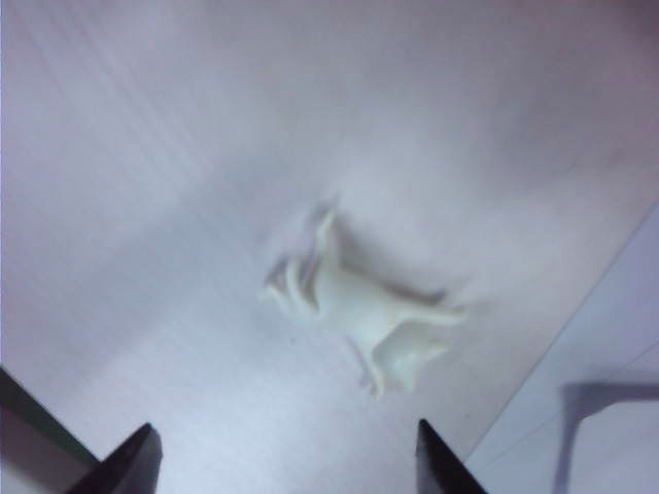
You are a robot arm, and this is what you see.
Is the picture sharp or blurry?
The picture is blurry and hazy, with soft details throughout.
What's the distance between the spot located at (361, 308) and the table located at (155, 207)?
approx. 7.5 cm
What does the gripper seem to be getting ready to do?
Possibly pick up the small pale figure
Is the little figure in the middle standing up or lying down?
It appears to be lying on its side.
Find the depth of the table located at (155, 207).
approx. 15.3 cm
